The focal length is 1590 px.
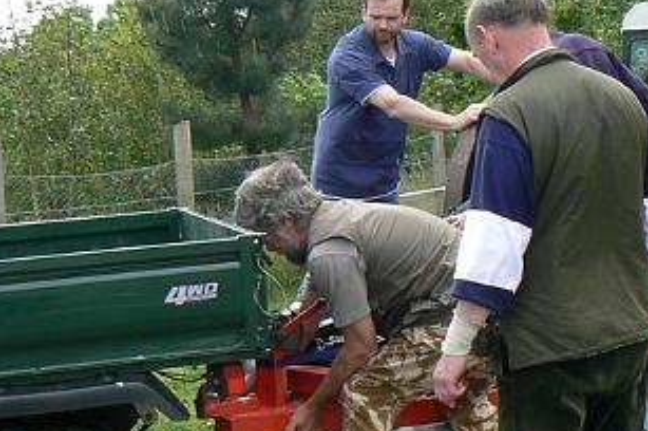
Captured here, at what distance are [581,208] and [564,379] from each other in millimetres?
494

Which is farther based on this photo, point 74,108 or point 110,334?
point 74,108

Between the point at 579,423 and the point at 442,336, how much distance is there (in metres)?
1.66

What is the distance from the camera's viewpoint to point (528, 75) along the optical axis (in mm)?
4623

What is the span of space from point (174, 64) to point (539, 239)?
1360cm

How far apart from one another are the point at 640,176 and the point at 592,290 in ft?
1.25

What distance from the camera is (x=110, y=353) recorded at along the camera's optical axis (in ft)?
17.9

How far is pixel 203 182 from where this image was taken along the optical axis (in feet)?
43.8

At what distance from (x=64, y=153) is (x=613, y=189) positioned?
13.2 m

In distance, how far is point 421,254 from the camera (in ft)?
20.5

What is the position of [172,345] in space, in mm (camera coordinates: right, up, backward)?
(-522, -448, -5521)

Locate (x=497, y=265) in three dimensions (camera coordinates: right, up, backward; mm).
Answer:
(485, -138, -4445)

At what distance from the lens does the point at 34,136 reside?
17.5 m

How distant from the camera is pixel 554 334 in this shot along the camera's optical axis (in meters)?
4.50

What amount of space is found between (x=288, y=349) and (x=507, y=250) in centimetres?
205

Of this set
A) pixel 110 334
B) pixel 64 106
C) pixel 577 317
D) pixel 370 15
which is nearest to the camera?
pixel 577 317

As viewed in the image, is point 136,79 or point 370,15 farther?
point 136,79

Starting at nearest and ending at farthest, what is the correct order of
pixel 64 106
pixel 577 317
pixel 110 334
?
pixel 577 317, pixel 110 334, pixel 64 106

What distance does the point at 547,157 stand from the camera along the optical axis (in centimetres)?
451

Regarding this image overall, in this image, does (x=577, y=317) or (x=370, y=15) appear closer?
(x=577, y=317)

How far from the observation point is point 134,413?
5.57 meters

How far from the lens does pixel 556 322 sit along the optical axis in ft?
14.8

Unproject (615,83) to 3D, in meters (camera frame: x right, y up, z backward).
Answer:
(0.85, 0.39, -4.65)
